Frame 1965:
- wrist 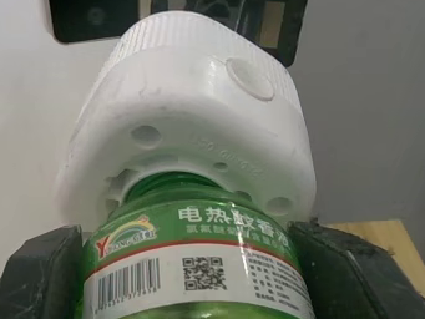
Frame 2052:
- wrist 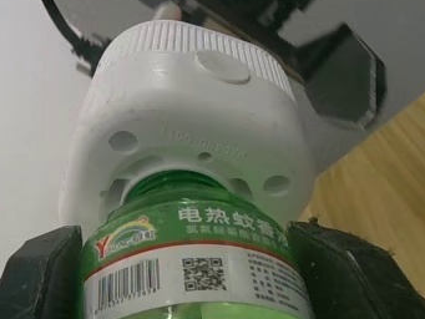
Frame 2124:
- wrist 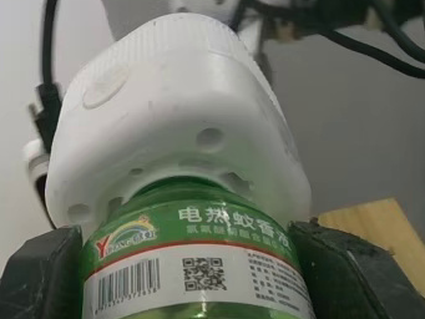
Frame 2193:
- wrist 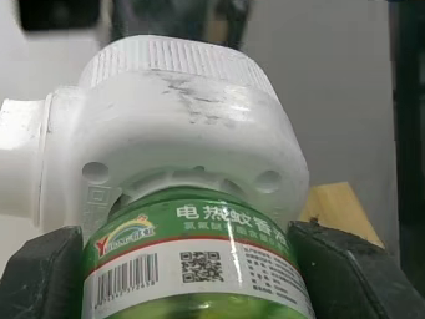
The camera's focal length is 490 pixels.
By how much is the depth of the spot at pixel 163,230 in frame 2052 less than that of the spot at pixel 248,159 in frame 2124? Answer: 2.3 centimeters
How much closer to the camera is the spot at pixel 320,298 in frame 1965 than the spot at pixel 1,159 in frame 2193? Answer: 2.4 centimeters
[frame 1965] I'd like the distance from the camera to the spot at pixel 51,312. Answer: Approx. 6.5 centimeters
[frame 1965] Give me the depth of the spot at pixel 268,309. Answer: Approx. 7.0 centimeters
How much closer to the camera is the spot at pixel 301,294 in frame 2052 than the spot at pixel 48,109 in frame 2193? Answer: 4.0 centimeters
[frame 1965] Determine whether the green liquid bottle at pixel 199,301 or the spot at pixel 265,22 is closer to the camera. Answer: The green liquid bottle at pixel 199,301
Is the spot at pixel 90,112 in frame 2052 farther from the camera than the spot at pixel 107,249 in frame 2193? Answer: Yes
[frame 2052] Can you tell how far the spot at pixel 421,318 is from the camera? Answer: Approx. 6.8 centimeters
